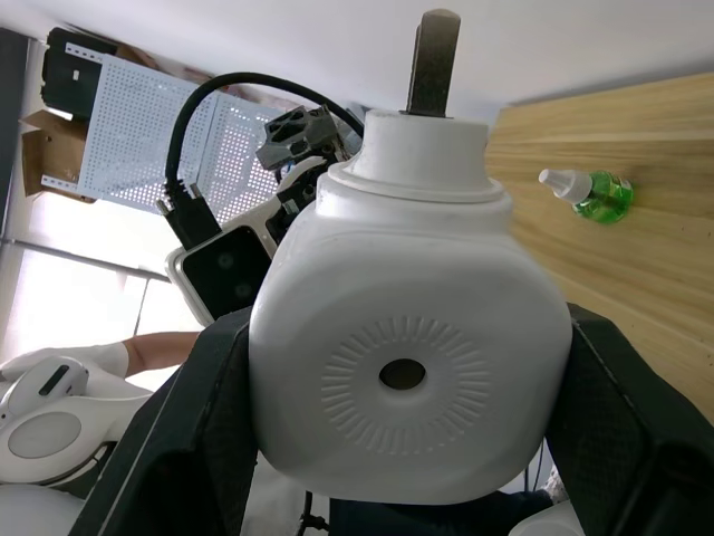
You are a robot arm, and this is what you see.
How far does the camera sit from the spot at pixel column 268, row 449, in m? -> That's 0.082 metres.
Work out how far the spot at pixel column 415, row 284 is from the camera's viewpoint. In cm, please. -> Looks like 6.9 centimetres.
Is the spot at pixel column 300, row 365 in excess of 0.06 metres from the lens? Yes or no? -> Yes.
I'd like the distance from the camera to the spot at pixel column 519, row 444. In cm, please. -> Depth: 8.1 centimetres.
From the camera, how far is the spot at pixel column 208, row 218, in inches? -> It's roughly 8.6 inches from the lens.
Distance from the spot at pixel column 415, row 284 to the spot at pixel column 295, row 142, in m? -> Best guess: 0.159 metres.
